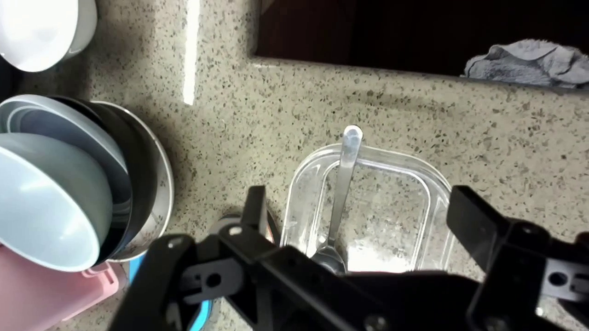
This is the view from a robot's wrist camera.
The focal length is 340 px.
is the spot at (34, 123) behind the spot at (187, 288) depth-wise
Yes
Let me check the distance from the silver spoon located at (341, 188) to the spot at (108, 42). (Unit: cm)
31.3
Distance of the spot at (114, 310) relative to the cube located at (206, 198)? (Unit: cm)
Cube not visible
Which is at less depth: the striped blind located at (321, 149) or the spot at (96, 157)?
Not in this picture
Give the 3D distance separating the spot at (360, 266) and the spot at (156, 27). (Unit: cm)
32.5
